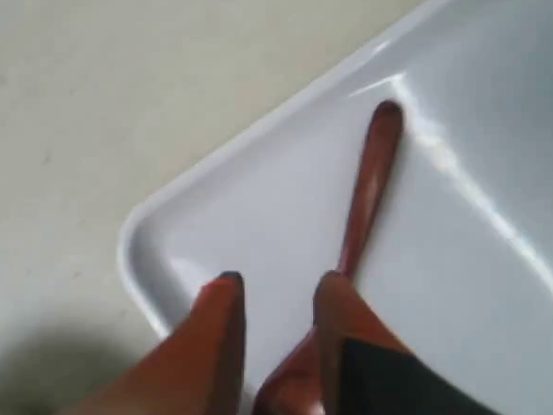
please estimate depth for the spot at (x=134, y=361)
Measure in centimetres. 22.7 centimetres
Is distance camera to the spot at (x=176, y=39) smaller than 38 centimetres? yes
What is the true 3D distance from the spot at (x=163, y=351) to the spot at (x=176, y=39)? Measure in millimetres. 169 millimetres
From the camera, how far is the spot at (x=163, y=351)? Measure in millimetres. 80 millimetres
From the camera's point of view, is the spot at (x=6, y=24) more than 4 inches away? yes
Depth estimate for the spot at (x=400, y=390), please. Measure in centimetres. 7.0 centimetres
